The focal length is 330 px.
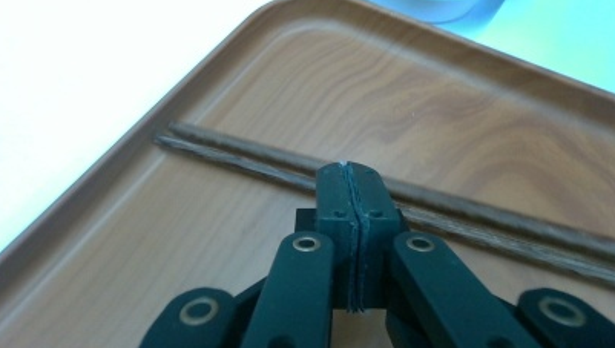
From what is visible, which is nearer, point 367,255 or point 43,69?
point 367,255

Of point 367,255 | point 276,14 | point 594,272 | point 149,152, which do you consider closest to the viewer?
point 367,255

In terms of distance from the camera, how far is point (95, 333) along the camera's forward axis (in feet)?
0.330

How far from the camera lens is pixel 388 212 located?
7.5cm

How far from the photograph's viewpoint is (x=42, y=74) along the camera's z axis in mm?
154

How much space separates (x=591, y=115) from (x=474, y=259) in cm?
7.3

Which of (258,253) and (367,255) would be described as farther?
(258,253)

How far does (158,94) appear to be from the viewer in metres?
0.144

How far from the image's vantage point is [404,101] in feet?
0.430

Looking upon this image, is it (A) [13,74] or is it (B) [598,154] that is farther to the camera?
(A) [13,74]

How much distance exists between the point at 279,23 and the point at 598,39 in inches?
5.55

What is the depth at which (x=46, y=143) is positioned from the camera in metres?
0.136

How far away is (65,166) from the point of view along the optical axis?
0.131 metres

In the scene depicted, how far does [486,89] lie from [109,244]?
0.151 m

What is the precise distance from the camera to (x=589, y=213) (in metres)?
0.107

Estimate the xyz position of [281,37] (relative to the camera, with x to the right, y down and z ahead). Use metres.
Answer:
(-0.012, -0.062, 0.150)

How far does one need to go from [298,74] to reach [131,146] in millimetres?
71

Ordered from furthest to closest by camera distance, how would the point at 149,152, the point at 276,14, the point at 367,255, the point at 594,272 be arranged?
the point at 276,14 → the point at 149,152 → the point at 594,272 → the point at 367,255

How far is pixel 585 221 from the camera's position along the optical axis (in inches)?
4.19

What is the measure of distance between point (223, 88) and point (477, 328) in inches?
4.85

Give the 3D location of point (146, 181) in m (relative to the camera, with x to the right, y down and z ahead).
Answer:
(-0.059, 0.003, 0.122)

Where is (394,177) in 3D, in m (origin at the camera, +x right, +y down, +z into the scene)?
(0.031, 0.001, 0.117)

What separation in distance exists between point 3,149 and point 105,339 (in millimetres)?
95
